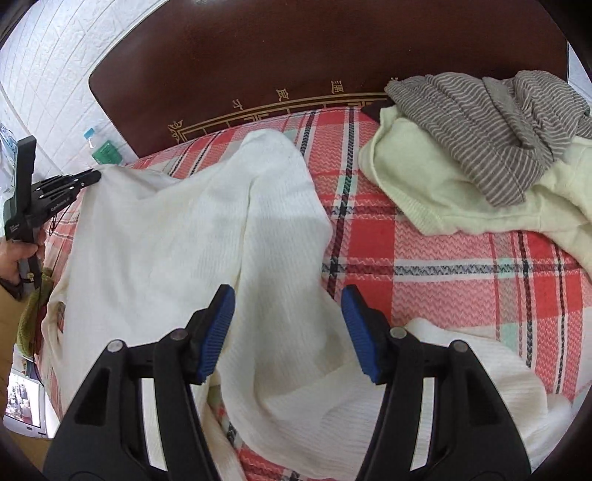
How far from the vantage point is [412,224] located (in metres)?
0.145

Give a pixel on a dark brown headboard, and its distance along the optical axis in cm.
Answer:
(314, 48), 20.8 cm

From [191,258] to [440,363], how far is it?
18.1 centimetres

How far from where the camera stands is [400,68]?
200mm

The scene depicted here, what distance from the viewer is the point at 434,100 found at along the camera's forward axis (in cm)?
12.5

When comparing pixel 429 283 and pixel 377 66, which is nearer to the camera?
pixel 429 283

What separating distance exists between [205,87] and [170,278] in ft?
0.922

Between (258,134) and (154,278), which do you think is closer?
(154,278)

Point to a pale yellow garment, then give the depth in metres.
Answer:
[436, 185], 0.121 metres

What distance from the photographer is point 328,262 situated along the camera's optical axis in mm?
155

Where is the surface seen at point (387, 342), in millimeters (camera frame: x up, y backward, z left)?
(-39, -69, -36)

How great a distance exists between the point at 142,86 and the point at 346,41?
1.107 feet

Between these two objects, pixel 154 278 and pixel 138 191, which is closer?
pixel 154 278

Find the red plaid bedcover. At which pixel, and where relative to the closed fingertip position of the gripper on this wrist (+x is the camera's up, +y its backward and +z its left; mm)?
(462, 273), offset (10, 16, -113)

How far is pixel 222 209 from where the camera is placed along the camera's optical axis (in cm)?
19.4

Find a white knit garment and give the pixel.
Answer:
(192, 236)

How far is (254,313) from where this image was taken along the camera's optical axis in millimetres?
134

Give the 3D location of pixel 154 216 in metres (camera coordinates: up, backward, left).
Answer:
(0.018, -0.223, 0.148)

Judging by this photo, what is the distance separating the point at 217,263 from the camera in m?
0.166

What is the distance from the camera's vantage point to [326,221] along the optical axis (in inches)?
6.38

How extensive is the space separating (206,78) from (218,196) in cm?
21.2
